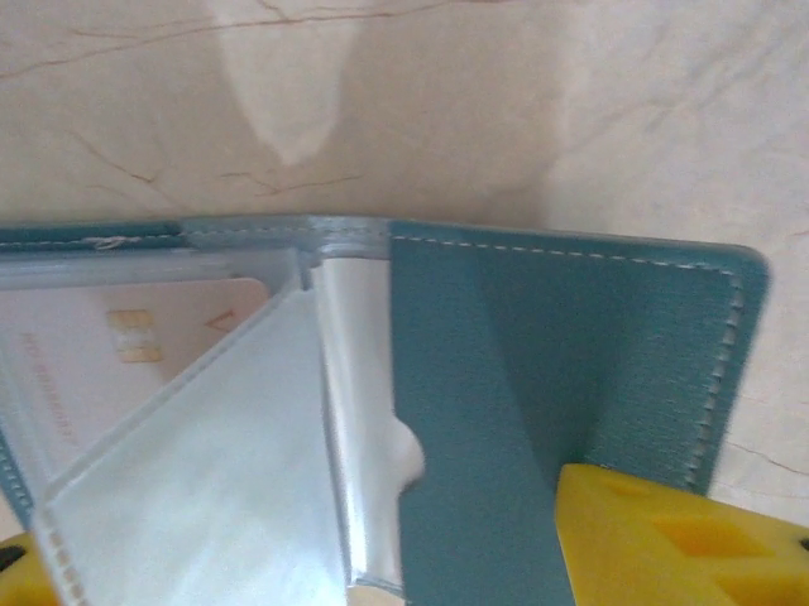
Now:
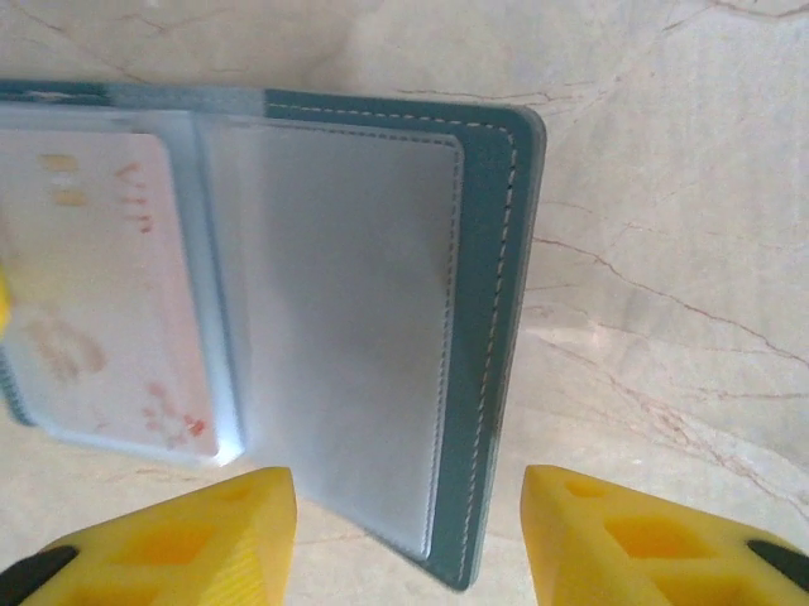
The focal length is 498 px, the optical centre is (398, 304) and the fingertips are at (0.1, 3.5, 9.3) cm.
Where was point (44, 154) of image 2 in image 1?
[113, 311]
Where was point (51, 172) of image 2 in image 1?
[120, 329]
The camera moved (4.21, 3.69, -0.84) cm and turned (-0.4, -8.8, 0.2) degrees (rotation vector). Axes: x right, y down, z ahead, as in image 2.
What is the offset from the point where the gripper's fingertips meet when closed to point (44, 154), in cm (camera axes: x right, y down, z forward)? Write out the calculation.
Match in image 1: (113, 311)
Lens distortion: small
Corrected for the turn = (113, 311) rotated by (0.4, 8.8, -0.2) degrees = (207, 308)
Disparity in x = 207 − 44 = 163 px
Pixels from centre = 207 − 398 = -191 px
Depth = (focal length × move right − pixels from centre × move ahead) ÷ disparity = (498 × 4.21 − (-191) × (-0.84)) ÷ 163 = (2096.58 − 160.44) ÷ 163 = 1936.14 ÷ 163 = 11.9 cm
Right of the camera = (x − centre x) × depth ÷ focal length = (44 − 398) × 11.9 ÷ 498 = -8.5 cm
Down from the camera = (y − centre y) × depth ÷ focal length = (154 − 304) × 11.9 ÷ 498 = -3.6 cm
Offset = (right, down, depth) − fingertips = (-8.5, -3.6, 11.9) − (0.1, 3.5, 9.3) = (-8.6, -7.1, 2.6) cm
Between the fingers? no
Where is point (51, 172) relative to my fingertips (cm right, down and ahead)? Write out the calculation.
Match in image 1: (120, 329)
Lens distortion: small
Corrected for the turn = (120, 329) rotated by (0.4, 8.8, -0.2) degrees = (213, 325)
Disparity in x = 213 − 51 = 162 px
Pixels from centre = 213 − 398 = -185 px
Depth = (focal length × move right − pixels from centre × move ahead) ÷ disparity = (498 × 4.21 − (-185) × (-0.84)) ÷ 162 = (2096.58 − 155.4) ÷ 162 = 1941.18 ÷ 162 = 12.0 cm
Right of the camera = (x − centre x) × depth ÷ focal length = (51 − 398) × 12.0 ÷ 498 = -8.4 cm
Down from the camera = (y − centre y) × depth ÷ focal length = (172 − 304) × 12.0 ÷ 498 = -3.2 cm
Offset = (right, down, depth) − fingertips = (-8.4, -3.2, 12.0) − (0.1, 3.5, 9.3) = (-8.5, -6.7, 2.7) cm
Between the fingers? no
